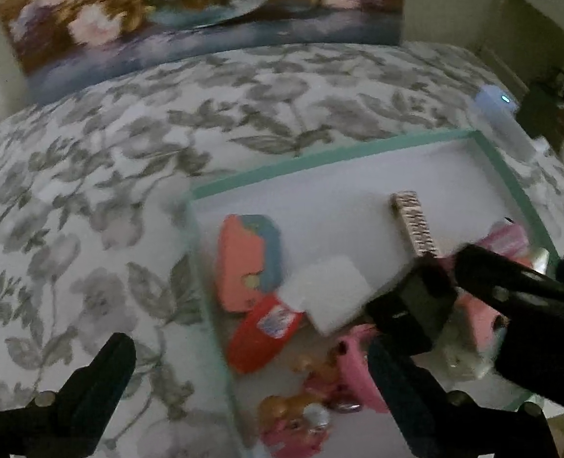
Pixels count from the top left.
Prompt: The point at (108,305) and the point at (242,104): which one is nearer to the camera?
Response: The point at (108,305).

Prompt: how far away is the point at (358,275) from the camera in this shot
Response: Roughly 0.178 m.

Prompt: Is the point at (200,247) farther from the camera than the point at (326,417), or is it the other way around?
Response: The point at (200,247).

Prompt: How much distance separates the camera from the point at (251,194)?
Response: Roughly 0.231 m.

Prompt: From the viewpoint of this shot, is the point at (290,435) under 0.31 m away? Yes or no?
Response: Yes.

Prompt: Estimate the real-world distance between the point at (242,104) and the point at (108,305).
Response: Roughly 0.235 m.

